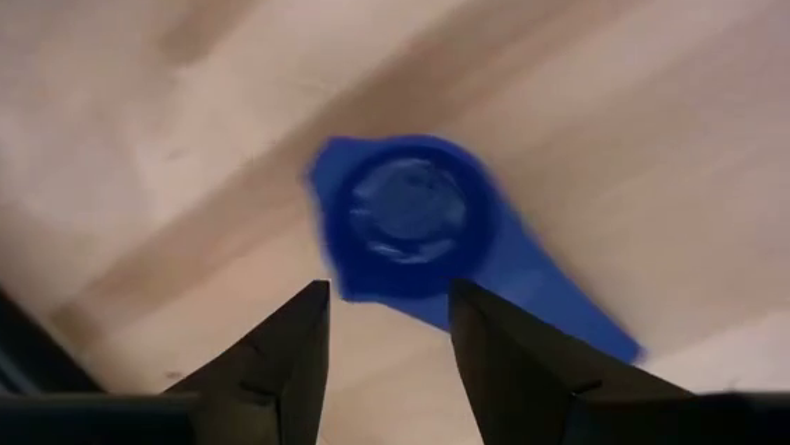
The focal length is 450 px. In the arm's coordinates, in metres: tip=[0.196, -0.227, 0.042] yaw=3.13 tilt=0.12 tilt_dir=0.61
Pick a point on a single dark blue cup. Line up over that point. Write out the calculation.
Single dark blue cup: pixel (413, 224)
Going straight down, the gripper lands at: (390, 242)
Gap right in the image ≈ 0.006 m
Gap up in the image ≈ 0.005 m
Image right, in the arm's axes = (cos(yaw), sin(yaw)) = (cos(3.13), sin(3.13)) = (-1.000, 0.012)
Image up, in the arm's axes = (-sin(yaw), cos(yaw)) = (-0.012, -1.000)
Move = gap right * image right + gap up * image up = 0.006 * (-1.000, 0.012) + 0.005 * (-0.012, -1.000) = (-0.006, -0.005) m
Target = tip + move = (0.196, -0.227) + (-0.006, -0.005) = (0.190, -0.232) m
Length of the move = sqrt((-0.006)^2 + (-0.005)^2) = 0.008 m
Lined up before moving (within 0.02 m)? 0.008 < 0.02, so yes
